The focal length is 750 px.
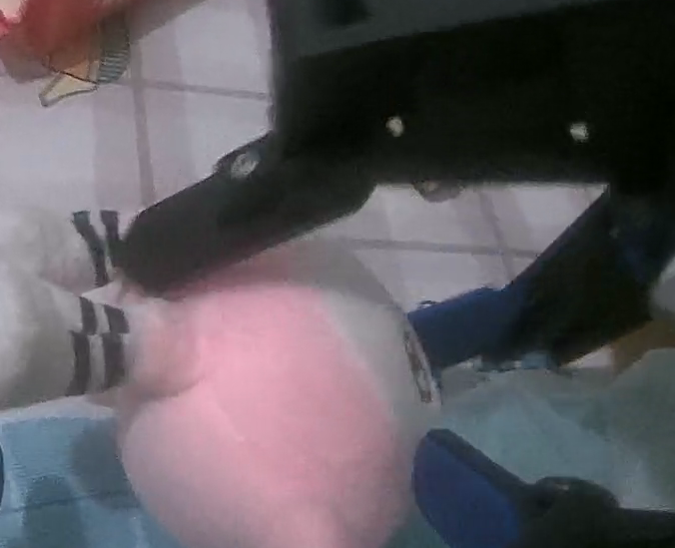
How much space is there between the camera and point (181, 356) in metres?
0.138

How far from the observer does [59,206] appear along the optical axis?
0.235 m

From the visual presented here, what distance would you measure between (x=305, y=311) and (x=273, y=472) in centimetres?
3.3

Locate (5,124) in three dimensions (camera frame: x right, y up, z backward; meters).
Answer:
(-0.117, 0.054, -0.243)

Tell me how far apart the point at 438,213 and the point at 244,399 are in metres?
0.185

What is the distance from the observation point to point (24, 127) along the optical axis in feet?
0.809

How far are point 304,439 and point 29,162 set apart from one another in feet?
0.520

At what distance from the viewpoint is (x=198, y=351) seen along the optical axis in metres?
0.142

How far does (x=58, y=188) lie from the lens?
239 millimetres

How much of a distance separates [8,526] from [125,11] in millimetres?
226

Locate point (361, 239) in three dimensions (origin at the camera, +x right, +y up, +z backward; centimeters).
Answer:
(0.9, 1.3, -28.2)

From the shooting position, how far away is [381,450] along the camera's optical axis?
5.57 inches

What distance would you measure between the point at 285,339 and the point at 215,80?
0.186 meters

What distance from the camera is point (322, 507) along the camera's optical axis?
13.3 centimetres

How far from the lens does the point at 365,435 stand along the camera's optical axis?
141mm

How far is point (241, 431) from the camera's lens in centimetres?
13.6

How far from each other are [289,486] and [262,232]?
1.91 inches

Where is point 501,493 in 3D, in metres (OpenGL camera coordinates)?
(0.027, -0.034, -0.112)
